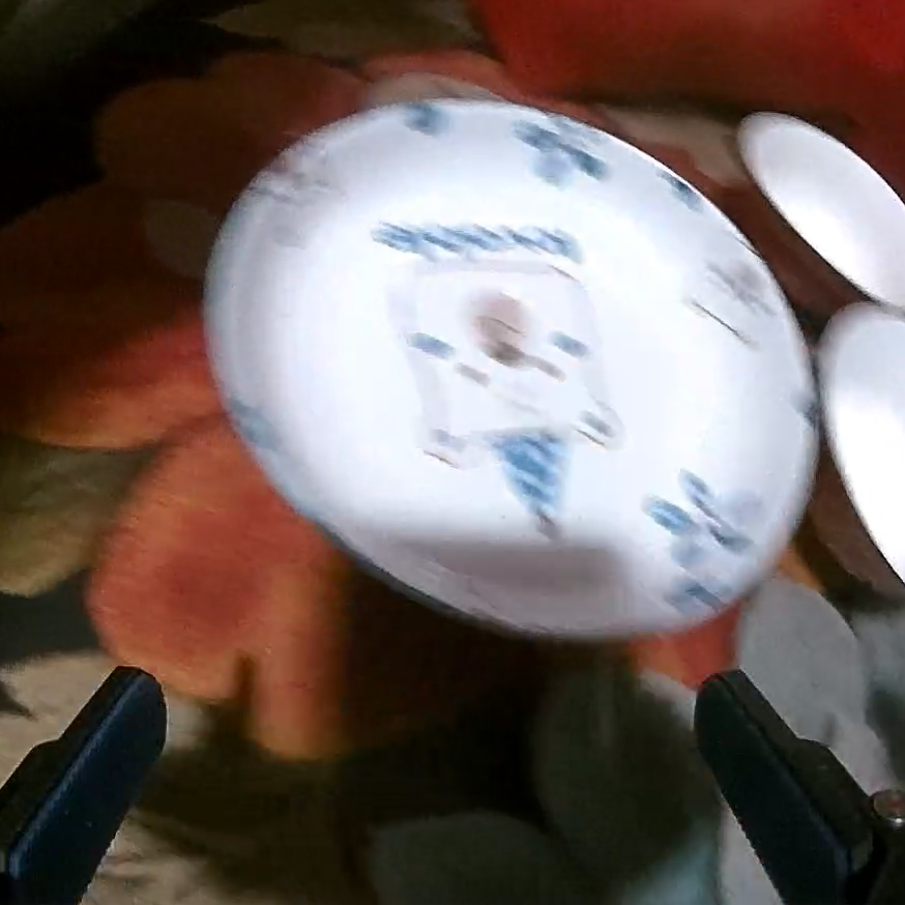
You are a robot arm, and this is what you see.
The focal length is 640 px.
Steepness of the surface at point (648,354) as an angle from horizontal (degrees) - 2°
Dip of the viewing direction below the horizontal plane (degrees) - 65°
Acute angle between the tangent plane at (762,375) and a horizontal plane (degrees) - 61°
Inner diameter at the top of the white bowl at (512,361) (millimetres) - 175 millimetres
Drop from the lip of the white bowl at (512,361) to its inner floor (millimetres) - 30 millimetres
